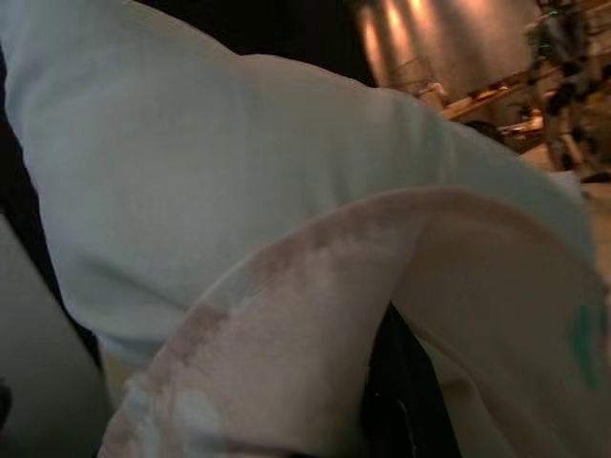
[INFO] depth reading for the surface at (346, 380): 71 millimeters
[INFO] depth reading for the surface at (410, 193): 90 millimeters
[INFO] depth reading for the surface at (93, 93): 114 millimeters
